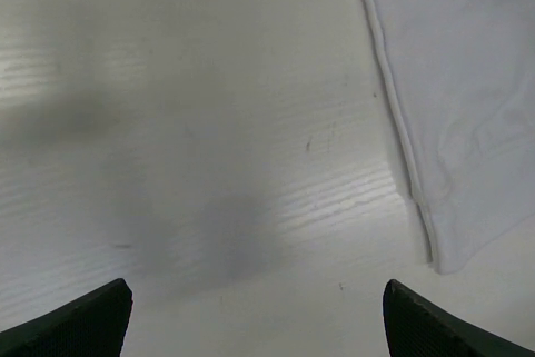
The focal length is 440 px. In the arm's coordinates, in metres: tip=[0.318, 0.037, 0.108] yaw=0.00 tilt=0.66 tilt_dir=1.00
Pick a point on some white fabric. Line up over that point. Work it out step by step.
White fabric: pixel (487, 49)
Where the gripper would land: (190, 211)
Gap right in the picture ≈ 0.192 m
Gap up in the picture ≈ 0.086 m
Picture right, in the arm's axes = (cos(yaw), sin(yaw)) = (cos(0.00), sin(0.00)) = (1.000, 0.000)
Picture up, in the arm's axes = (-sin(yaw), cos(yaw)) = (0.000, 1.000)
Move = gap right · picture right + gap up · picture up = 0.192 · (1.000, 0.000) + 0.086 · (0.000, 1.000) = (0.192, 0.086) m
Target = tip + move = (0.318, 0.037) + (0.192, 0.086) = (0.510, 0.123) m
Distance to move = √(0.192² + 0.086²) = 0.210 m
Already lined up (within 0.02 m)? 0.210 ≥ 0.02, so no
